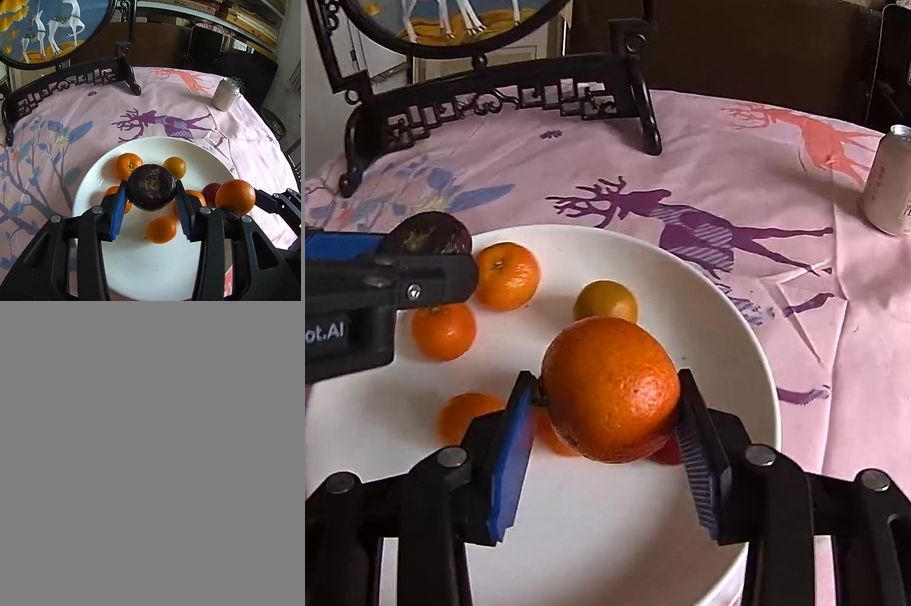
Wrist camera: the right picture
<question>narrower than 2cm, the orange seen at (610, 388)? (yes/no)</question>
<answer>No</answer>
